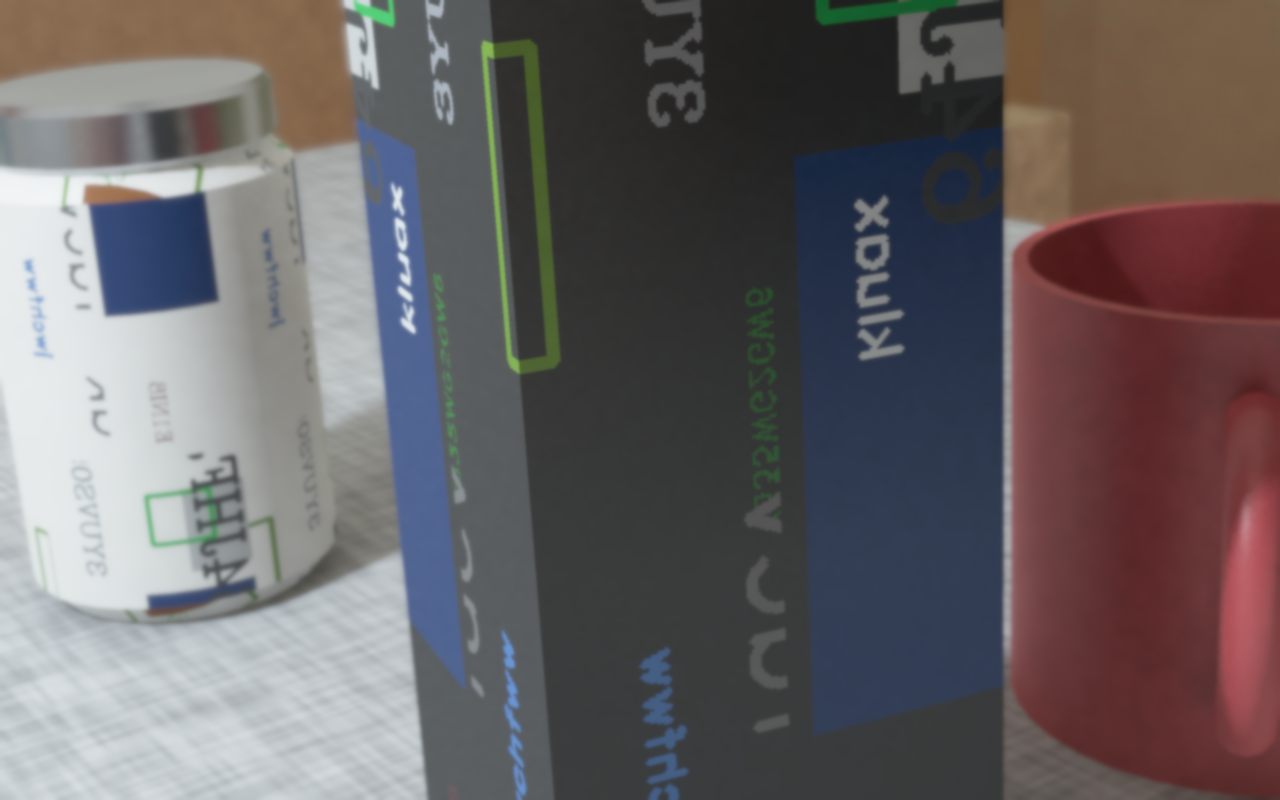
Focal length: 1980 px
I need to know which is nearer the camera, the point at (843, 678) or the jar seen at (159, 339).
Comparing the point at (843, 678) with the jar seen at (159, 339), the nearer to the camera is the point at (843, 678).
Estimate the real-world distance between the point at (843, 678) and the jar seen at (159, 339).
In the real scene, the point at (843, 678) and the jar seen at (159, 339) are separated by 20.5 centimetres, point to point.
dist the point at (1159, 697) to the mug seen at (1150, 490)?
Straight-line distance, the point at (1159, 697) to the mug seen at (1150, 490): 4.0 centimetres.
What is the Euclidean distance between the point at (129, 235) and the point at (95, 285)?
The Euclidean distance from the point at (129, 235) to the point at (95, 285) measures 1.4 centimetres.
